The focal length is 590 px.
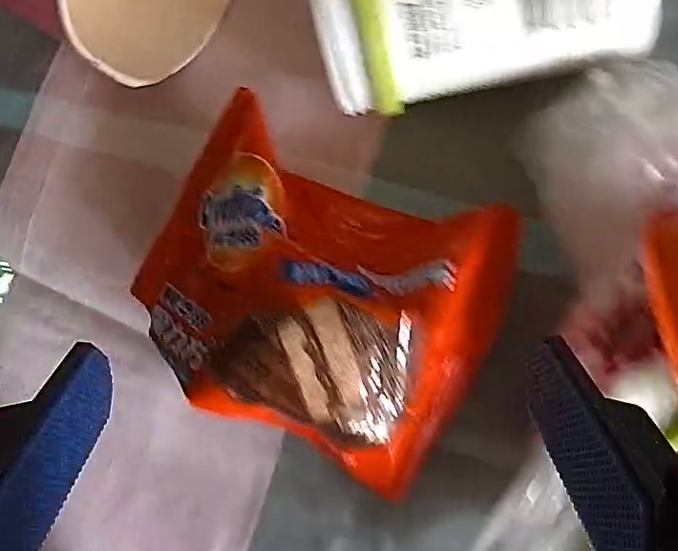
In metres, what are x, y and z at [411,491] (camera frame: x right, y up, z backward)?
(0.021, -0.062, -0.160)

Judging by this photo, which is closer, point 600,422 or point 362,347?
point 600,422

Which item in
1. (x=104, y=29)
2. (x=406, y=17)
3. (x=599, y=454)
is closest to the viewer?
(x=599, y=454)

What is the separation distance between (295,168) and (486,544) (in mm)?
121

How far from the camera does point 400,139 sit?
0.563 feet

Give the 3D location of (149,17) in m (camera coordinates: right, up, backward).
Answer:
(-0.059, 0.078, -0.162)

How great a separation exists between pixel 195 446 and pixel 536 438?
0.100 metres

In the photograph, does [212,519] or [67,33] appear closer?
[67,33]

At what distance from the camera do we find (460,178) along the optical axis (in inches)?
6.59

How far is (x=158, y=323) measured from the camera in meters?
0.149

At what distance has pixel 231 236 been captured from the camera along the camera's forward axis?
5.61 inches

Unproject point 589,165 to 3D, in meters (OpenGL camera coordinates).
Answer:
(0.062, 0.025, -0.133)

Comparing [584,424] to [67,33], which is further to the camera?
[67,33]

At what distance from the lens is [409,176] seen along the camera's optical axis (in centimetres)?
17.0

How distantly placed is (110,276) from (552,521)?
15.1 cm

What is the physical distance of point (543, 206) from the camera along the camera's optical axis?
0.162 meters

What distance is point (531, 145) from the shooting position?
14.9 centimetres

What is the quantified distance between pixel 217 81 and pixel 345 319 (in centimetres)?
10.0

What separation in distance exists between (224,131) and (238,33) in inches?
2.09

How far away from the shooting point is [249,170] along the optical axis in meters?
0.145

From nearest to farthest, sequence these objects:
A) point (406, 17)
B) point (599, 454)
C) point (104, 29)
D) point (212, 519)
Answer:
point (599, 454), point (406, 17), point (104, 29), point (212, 519)

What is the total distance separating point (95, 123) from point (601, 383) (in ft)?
0.590

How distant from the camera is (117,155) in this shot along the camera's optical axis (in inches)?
7.40
